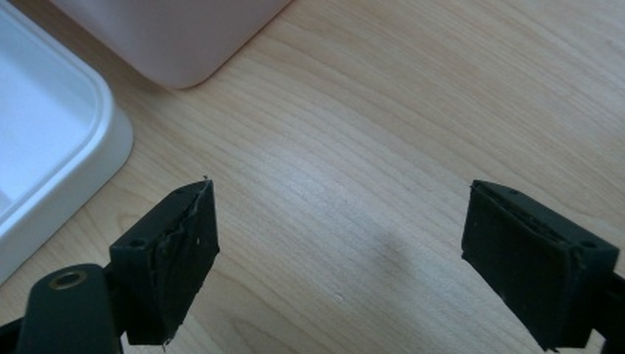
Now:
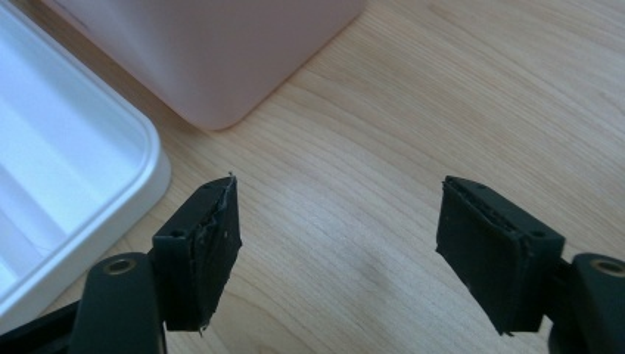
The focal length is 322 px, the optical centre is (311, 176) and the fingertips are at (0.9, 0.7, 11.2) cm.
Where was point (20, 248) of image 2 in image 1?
out of view
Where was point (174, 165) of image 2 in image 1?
[137, 129]
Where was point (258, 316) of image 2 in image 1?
[232, 288]
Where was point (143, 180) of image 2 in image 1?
[93, 145]
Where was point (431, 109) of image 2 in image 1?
[420, 62]
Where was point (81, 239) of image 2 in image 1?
[26, 211]
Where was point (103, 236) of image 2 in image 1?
[55, 208]
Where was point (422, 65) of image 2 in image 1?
[411, 13]
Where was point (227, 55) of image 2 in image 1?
out of view
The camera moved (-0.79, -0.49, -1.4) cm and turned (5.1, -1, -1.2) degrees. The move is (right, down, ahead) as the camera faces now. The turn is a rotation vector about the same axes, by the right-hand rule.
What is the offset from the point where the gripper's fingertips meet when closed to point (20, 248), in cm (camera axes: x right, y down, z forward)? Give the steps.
Match in image 1: out of view, so can't triangulate
Depth ≈ 15.3 cm
Right of the camera ≈ -14.0 cm
Down from the camera ≈ 3.5 cm
Offset = (right, down, depth) − fingertips = (-14.0, 3.5, 15.3) − (0.9, 0.7, 11.2) = (-14.9, 2.8, 4.1) cm
Between the fingers? no
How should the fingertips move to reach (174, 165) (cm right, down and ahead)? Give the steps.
Match in image 1: (137, 129)
Lens distortion: small
Corrected for the turn = (137, 129) rotated by (-5.1, 1, 1.2) degrees = (146, 155)
Disparity in x = 146 − 174 = -28 px
Pixels from centre = 146 − 311 = -165 px
Depth = (focal length × move right − pixels from centre × move ahead) / disparity = (322 × (-0.79) − (-165) × (-1.4)) / (-28) = (-254.38 − 231) / (-28) = -485.38 / (-28) = 17.3 cm
Right of the camera = (x − centre x) × depth / focal length = (174 − 311) × 17.3 / 322 = -7.4 cm
Down from the camera = (y − centre y) × depth / focal length = (165 − 176) × 17.3 / 322 = -0.6 cm
Offset = (right, down, depth) − fingertips = (-7.4, -0.6, 17.3) − (0.9, 0.7, 11.2) = (-8.3, -1.3, 6.1) cm
Between the fingers? no
